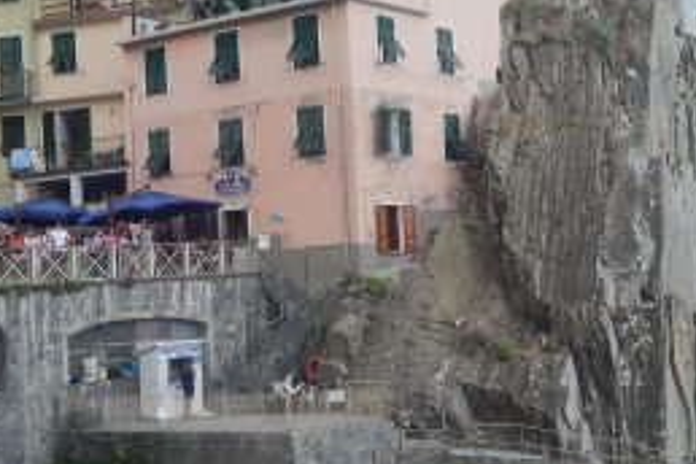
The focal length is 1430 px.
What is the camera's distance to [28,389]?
118ft

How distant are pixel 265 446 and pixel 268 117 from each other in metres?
15.7

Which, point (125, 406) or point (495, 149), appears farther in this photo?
point (495, 149)

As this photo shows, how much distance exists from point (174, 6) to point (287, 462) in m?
24.8

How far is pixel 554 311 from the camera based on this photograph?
134ft

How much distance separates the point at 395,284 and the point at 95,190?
15665 millimetres

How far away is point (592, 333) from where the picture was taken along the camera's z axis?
4027cm

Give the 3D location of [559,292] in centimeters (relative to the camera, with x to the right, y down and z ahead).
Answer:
(612, 175, 4142)

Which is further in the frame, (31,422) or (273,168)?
(273,168)

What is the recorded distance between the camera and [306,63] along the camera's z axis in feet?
143

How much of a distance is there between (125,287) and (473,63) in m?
15.1

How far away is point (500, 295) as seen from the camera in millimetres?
42496

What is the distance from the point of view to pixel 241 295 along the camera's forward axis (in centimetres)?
4215

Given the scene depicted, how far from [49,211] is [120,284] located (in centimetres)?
523

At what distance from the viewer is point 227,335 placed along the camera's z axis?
4141 cm

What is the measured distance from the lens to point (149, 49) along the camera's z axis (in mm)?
48319

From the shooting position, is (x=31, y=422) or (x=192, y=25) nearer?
(x=31, y=422)

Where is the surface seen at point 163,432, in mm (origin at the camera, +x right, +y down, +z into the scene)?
(-4245, 4616, 33035)

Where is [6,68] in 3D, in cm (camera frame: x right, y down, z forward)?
(-1270, -608, 5337)

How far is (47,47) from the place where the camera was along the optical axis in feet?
175

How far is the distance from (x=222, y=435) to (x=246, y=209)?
14153mm
